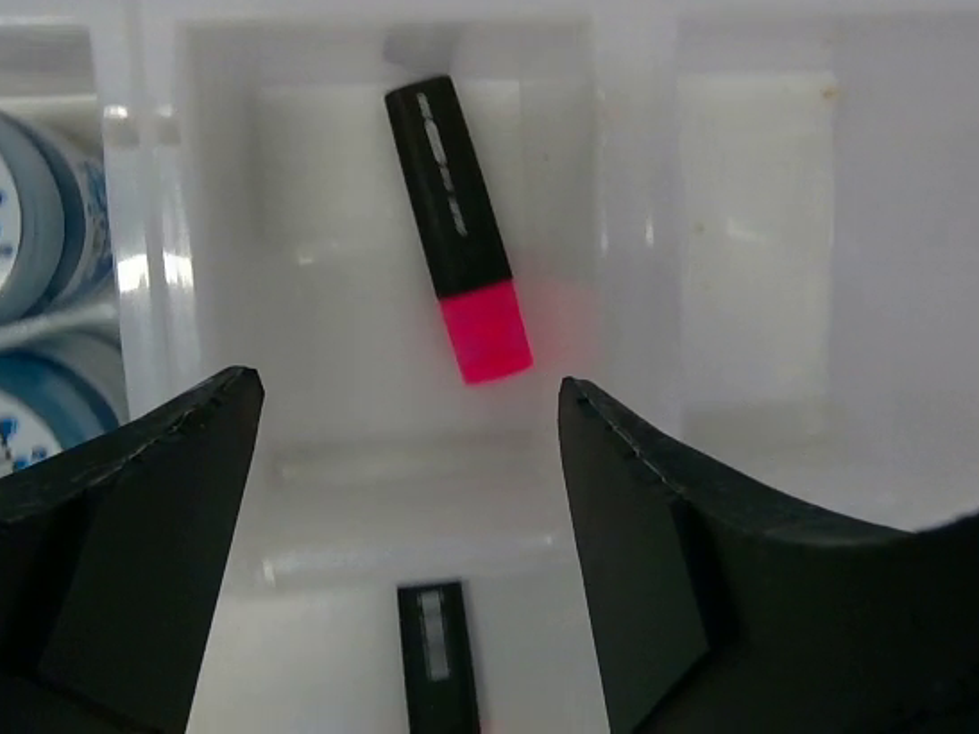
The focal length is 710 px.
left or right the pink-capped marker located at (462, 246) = right
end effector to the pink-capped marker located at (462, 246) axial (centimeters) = 8.5
